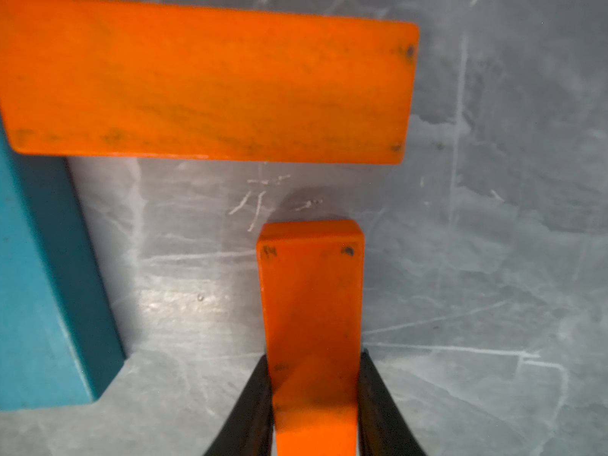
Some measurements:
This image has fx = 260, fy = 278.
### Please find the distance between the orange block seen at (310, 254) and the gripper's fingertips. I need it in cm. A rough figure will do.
5

